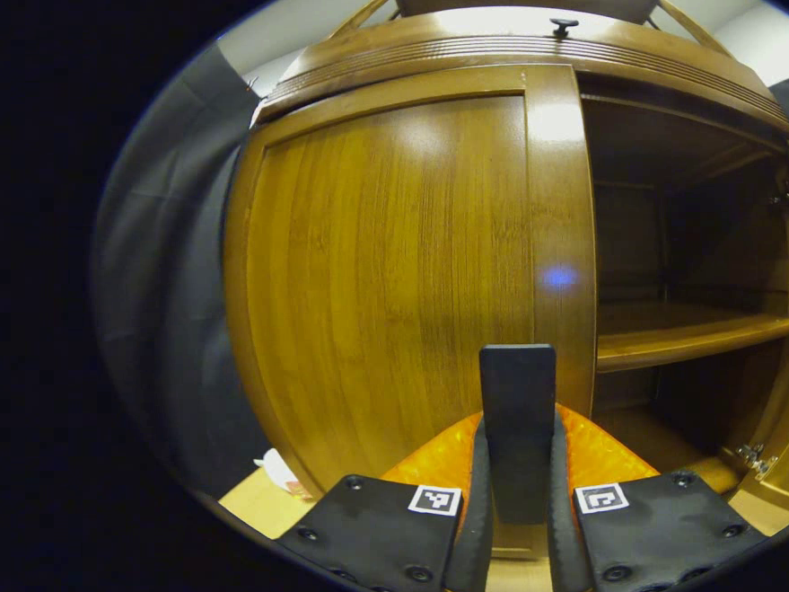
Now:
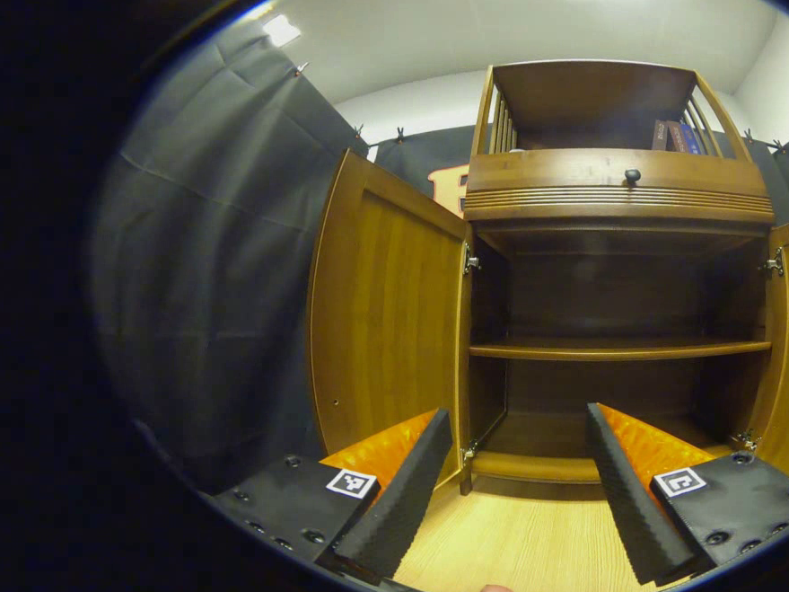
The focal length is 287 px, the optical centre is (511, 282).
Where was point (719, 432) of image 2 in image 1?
[708, 442]
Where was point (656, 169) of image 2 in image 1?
[606, 28]
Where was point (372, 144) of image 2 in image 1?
[263, 94]
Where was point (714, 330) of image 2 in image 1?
[682, 295]
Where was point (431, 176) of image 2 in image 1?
hidden
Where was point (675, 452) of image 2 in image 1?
on the gripper
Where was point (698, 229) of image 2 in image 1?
[689, 114]
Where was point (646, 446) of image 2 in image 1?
on the gripper
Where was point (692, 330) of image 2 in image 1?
[647, 294]
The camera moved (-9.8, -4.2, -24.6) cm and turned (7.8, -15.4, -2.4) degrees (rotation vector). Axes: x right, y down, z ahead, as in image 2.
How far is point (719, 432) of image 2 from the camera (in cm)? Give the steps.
Same point in image 1: (708, 442)
Lens distortion: too large to triangulate
Estimated depth: about 45.0 cm
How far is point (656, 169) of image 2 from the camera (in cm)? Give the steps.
Same point in image 1: (606, 28)
Lens distortion: too large to triangulate
Estimated depth: about 41.2 cm
